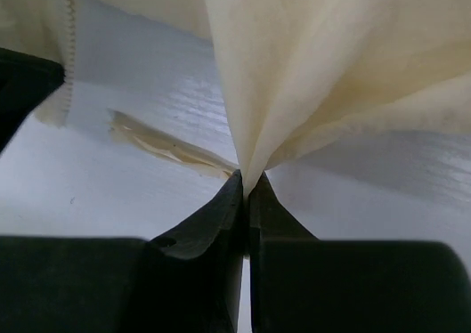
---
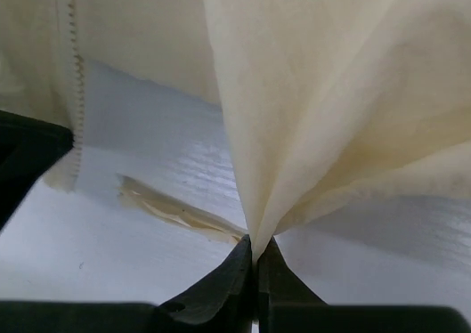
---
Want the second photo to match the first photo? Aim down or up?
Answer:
down
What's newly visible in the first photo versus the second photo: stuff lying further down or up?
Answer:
down
